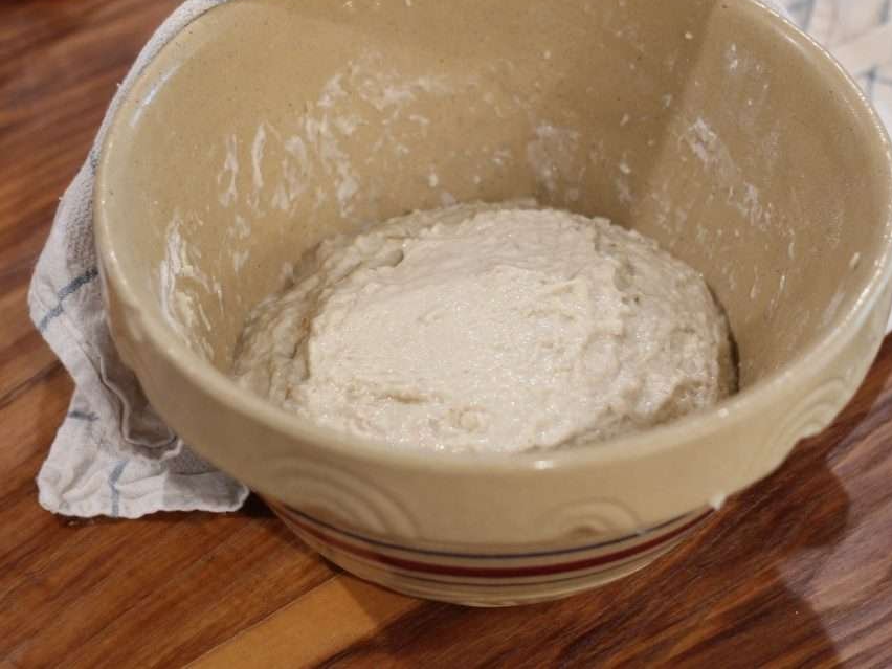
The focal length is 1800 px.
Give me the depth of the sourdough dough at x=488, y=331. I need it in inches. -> 23.9
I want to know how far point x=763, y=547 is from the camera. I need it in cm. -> 60.1
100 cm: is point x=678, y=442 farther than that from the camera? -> no
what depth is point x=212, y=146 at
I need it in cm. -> 61.4
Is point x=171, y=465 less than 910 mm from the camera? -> yes
